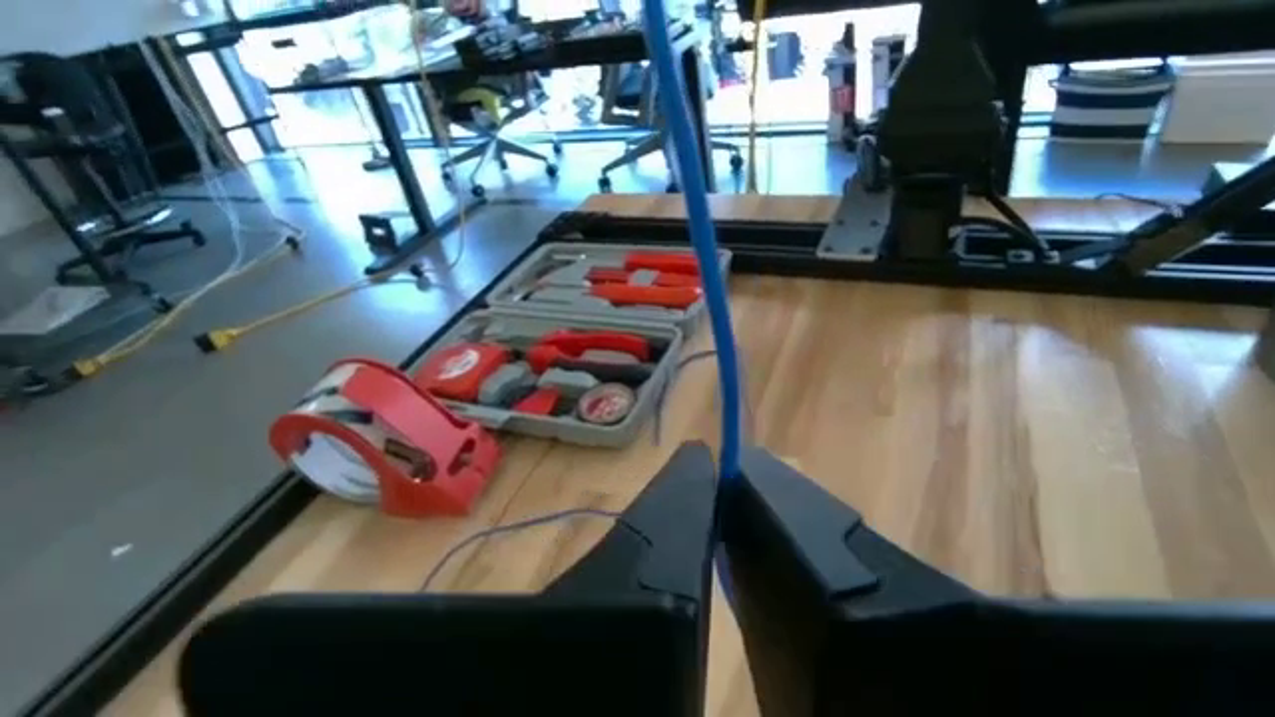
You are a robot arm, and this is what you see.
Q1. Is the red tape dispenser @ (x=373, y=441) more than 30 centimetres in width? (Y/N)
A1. N

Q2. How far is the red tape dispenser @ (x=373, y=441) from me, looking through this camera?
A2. It's 386 millimetres away.

